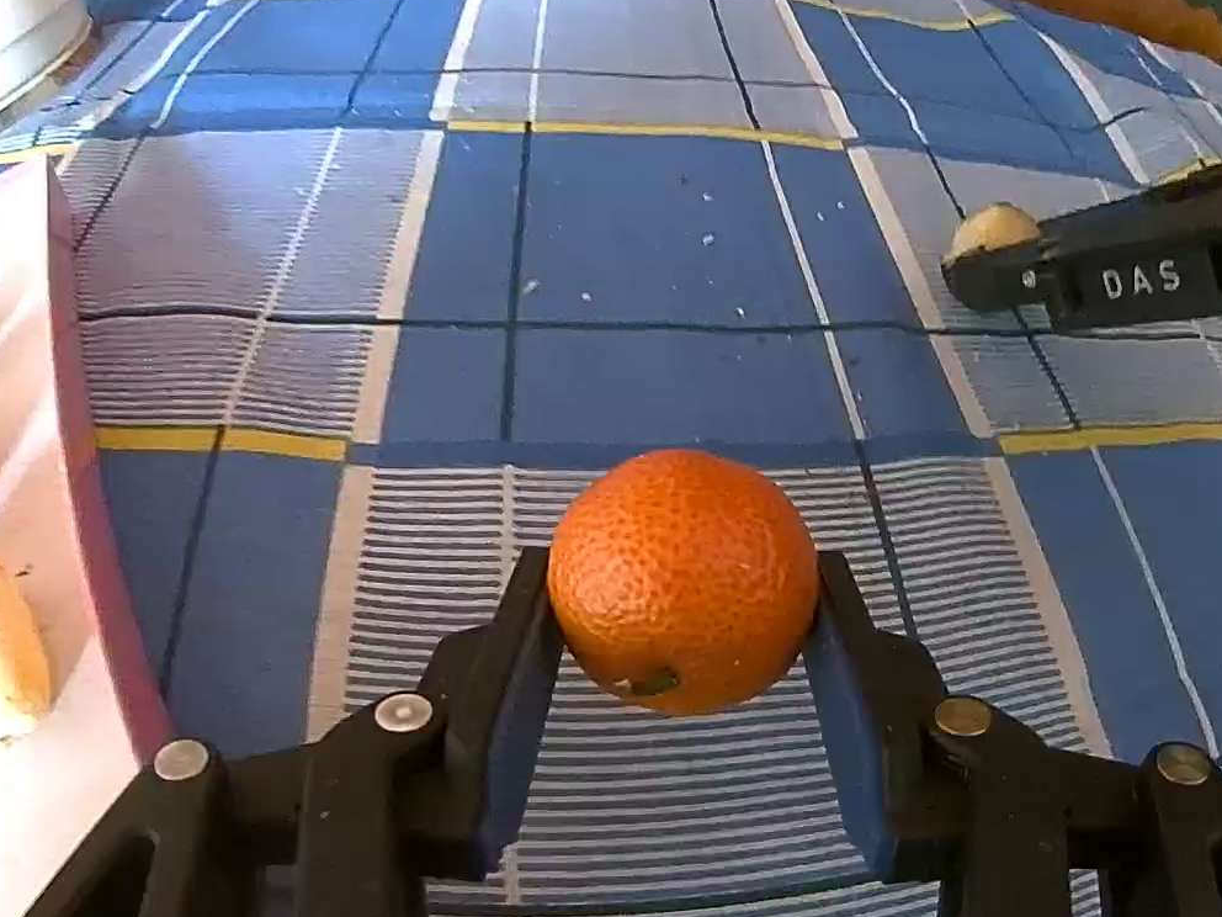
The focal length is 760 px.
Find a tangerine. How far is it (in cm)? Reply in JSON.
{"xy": [678, 581], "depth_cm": 9.6}
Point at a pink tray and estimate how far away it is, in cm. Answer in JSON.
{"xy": [68, 399], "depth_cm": 14.8}
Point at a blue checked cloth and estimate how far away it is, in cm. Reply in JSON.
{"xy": [635, 249], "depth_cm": 24.8}
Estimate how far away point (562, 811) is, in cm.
13.0
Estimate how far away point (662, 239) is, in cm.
25.3
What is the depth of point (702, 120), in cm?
30.8
